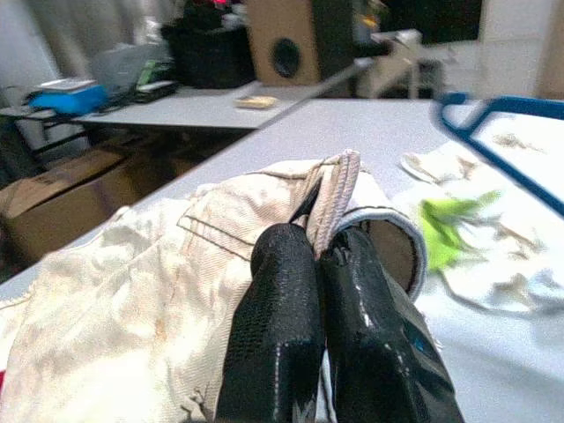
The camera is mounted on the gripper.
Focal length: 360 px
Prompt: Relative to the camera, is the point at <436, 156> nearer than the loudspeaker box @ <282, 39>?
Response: yes

